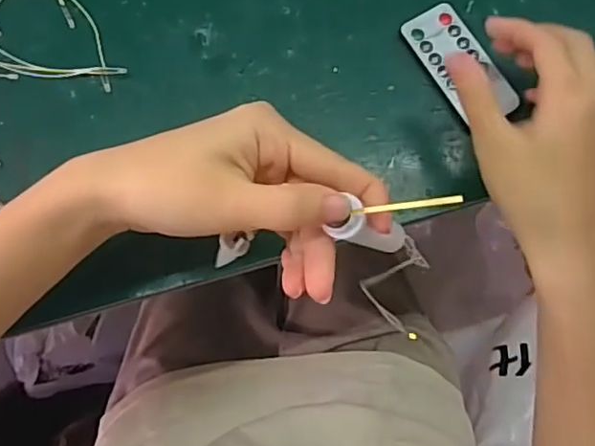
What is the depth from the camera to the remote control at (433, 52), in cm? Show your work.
Edges: (428, 9), (507, 115)
Physical size across the view ≈ 8.4 cm
Size in pixels = sqrt((507 - 428)^2 + (115 - 9)^2) = 132 px
Focal length ≈ 600 px
Depth = focal length * physical size / size in pixels = 600 * 8.4 / 132 = 38.2 cm
